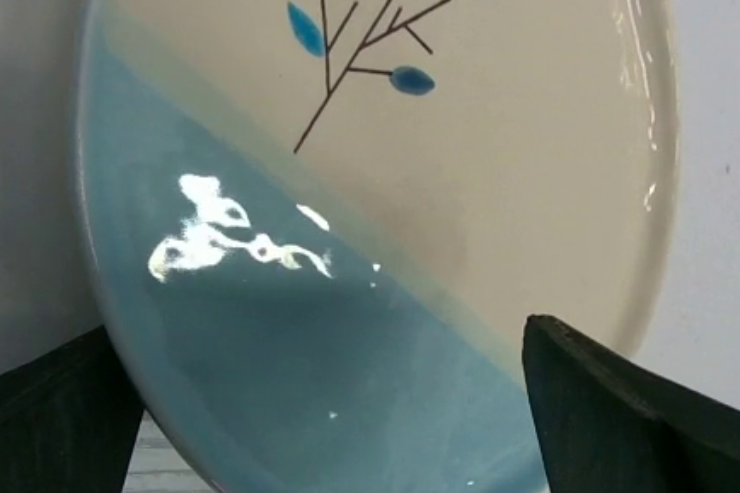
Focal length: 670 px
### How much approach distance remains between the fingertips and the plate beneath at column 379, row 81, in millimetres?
Roughly 63 mm.

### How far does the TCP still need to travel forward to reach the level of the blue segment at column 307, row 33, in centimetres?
Roughly 5.9 cm.

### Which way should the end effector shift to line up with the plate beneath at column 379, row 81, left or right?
Right.

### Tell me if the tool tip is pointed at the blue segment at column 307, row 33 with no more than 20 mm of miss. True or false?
False.

